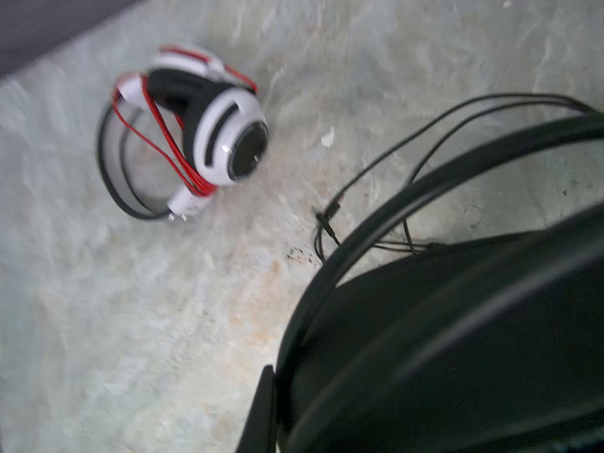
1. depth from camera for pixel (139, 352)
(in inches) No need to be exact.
The depth is 12 inches.
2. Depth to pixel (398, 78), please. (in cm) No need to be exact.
Its depth is about 32 centimetres.
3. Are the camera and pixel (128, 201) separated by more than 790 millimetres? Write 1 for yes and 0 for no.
0
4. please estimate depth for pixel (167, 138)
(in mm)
261 millimetres, roughly.
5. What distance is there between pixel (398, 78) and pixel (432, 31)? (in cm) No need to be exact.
Around 7 centimetres, point to point.
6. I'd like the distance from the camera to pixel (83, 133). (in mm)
It's 359 millimetres away.
